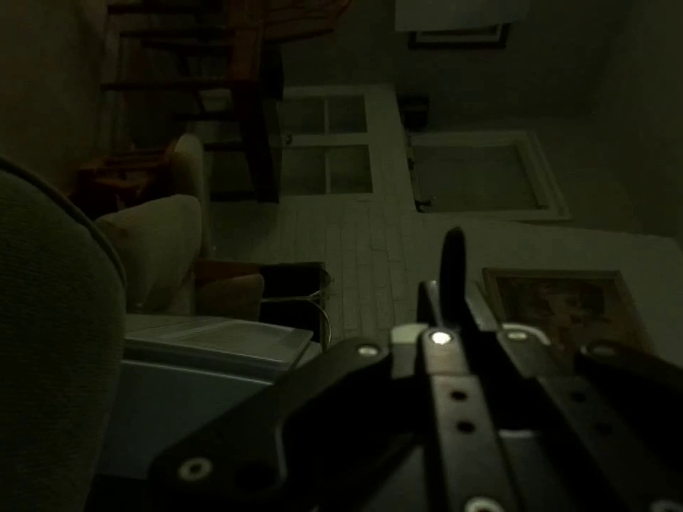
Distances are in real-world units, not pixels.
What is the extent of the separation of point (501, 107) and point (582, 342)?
1.763m

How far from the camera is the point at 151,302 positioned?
103.0 cm

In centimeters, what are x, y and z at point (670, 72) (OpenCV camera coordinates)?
(159.6, -89.3, 250.8)

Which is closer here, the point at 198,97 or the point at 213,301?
the point at 213,301

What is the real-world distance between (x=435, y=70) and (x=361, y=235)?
1.289 meters

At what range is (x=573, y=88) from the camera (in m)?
3.218

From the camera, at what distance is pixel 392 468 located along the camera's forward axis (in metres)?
0.088

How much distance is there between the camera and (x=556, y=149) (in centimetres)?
318.0

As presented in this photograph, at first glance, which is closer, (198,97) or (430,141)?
(198,97)

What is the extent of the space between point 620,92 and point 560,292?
146.8cm

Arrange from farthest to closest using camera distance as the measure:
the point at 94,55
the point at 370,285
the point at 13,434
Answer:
the point at 370,285, the point at 94,55, the point at 13,434

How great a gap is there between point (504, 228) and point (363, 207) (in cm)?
69.6

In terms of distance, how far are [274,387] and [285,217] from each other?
2.383m

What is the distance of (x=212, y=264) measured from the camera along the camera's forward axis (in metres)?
1.471

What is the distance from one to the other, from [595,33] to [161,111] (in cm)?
239.4

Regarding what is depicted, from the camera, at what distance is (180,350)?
484 millimetres

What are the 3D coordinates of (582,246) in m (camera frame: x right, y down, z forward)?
(1.162, -0.046, 2.499)

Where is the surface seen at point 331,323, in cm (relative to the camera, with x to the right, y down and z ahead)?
(-3.8, 27.3, 209.2)

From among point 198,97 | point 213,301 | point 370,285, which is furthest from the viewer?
point 198,97

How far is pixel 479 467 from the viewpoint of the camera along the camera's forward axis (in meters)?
0.076

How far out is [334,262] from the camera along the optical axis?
229.6cm

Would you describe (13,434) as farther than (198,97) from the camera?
No

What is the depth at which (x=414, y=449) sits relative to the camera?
3.61 inches
